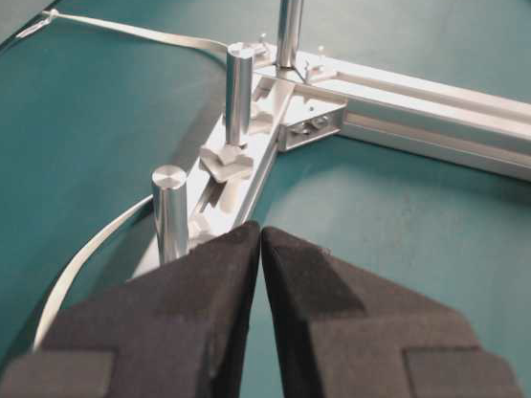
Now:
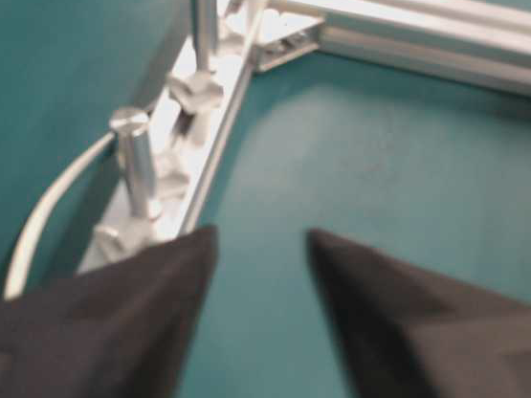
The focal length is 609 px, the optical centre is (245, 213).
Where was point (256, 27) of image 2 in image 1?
[284, 109]
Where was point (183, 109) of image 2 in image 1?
[213, 178]
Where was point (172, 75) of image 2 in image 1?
[204, 147]
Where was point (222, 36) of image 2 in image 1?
[252, 115]
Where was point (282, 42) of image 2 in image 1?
[306, 124]
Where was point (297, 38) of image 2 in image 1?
[320, 121]
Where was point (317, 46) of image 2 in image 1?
[338, 130]
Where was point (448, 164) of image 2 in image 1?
[464, 241]
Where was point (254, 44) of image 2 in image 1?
[281, 124]
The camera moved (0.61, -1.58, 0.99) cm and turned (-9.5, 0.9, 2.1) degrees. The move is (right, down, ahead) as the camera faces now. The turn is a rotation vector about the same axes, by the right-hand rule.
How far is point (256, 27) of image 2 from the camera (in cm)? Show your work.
Match in image 1: (284, 109)
Lens distortion: small
With the camera's turn undone = (284, 109) rotated by (9.5, -0.9, -2.1) degrees = (270, 0)
Shift in y = 0 - 27 = -27 px
Pixels from centre = 0 - 213 = -213 px
Depth = (focal length × move down - pixels from centre × move ahead) / shift = (609 × (-1.58) - (-213) × 0.99) / (-27) = (-962.22 - (-210.87)) / (-27) = -751.35 / (-27) = 27.8 cm
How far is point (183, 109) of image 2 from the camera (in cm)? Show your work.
Match in image 1: (213, 178)
Lens distortion: small
With the camera's turn undone = (213, 178) rotated by (9.5, -0.9, -2.1) degrees = (199, 76)
Shift in y = 76 - 109 = -33 px
Pixels from centre = 76 - 213 = -137 px
Depth = (focal length × move down - pixels from centre × move ahead) / shift = (609 × (-1.58) - (-137) × 0.99) / (-33) = (-962.22 - (-135.63)) / (-33) = -826.59 / (-33) = 25.0 cm
